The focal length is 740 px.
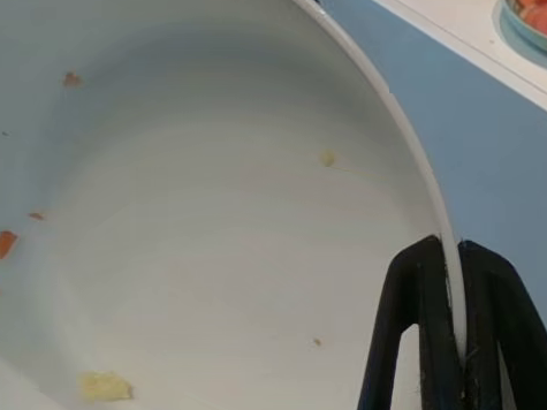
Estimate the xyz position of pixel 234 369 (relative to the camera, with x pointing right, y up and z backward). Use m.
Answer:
(-0.010, -0.040, -0.183)

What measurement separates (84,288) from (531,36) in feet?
1.940

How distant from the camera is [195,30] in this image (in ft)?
0.505

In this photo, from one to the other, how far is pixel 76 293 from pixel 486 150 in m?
0.596

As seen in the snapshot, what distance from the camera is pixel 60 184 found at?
0.178 m

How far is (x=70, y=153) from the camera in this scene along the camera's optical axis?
0.176 m

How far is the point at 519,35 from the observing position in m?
0.707

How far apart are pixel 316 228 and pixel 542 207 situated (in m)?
0.566

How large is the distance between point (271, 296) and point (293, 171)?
0.032 meters

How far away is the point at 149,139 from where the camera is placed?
173 millimetres

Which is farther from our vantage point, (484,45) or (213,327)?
(484,45)

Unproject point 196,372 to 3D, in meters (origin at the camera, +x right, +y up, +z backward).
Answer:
(-0.019, -0.042, -0.185)

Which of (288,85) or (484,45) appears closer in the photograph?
(288,85)

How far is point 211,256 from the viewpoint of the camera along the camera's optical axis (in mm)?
180

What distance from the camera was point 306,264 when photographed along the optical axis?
17.1 cm

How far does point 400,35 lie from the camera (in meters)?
0.765

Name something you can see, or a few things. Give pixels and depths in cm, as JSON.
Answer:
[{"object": "dish", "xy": [112, 263], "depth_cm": 18.4}]
